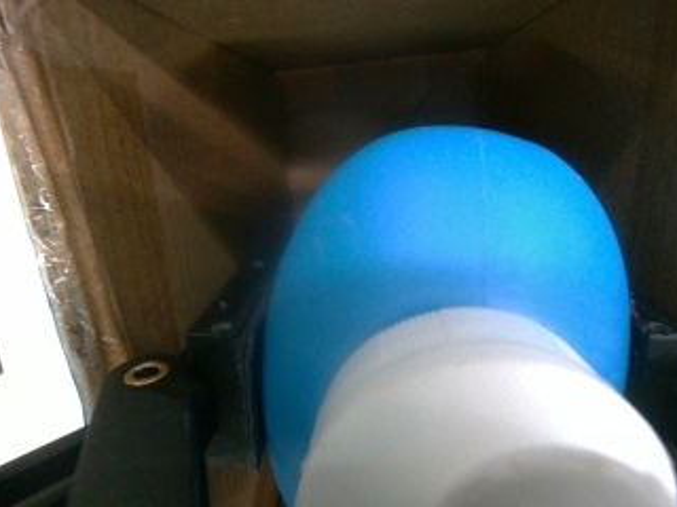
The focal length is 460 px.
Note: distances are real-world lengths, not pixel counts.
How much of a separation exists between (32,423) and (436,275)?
0.319 metres

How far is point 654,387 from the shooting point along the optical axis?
7.1 cm

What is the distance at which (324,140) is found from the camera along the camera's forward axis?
0.702ft

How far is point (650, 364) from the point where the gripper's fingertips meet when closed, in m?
0.054

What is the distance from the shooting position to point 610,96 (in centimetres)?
8.1

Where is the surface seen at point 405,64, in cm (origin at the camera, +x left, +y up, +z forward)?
(-3.0, 8.4, 20.2)

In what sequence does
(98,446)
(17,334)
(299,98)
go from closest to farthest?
1. (98,446)
2. (299,98)
3. (17,334)

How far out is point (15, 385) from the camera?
28.7 centimetres

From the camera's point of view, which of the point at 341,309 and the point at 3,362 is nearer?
the point at 341,309

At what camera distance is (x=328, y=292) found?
72mm

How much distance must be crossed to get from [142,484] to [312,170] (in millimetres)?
178

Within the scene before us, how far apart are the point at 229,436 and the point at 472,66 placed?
0.183m

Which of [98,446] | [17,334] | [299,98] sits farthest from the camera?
[17,334]

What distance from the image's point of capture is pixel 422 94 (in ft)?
0.671

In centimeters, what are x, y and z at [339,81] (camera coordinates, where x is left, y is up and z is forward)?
(-0.1, 7.7, 20.6)

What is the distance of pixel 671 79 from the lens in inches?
2.54

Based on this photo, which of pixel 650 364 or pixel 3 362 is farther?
pixel 3 362

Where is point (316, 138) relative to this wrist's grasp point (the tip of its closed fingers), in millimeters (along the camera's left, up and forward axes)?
(28, 61, 101)

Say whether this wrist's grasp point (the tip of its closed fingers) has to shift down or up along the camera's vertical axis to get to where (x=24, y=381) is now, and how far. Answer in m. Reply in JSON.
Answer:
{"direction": "down", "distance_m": 0.069}

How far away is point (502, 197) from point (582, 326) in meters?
0.024

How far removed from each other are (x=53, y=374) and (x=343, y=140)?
0.729 feet

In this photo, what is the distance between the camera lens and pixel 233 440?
76 mm

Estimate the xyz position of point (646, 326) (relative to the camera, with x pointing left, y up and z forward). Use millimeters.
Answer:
(-50, -12, 71)

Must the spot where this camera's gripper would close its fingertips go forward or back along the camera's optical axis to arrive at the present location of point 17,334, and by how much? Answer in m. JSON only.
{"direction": "forward", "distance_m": 0.165}

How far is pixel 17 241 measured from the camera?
265 millimetres

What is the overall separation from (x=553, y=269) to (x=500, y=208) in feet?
0.042
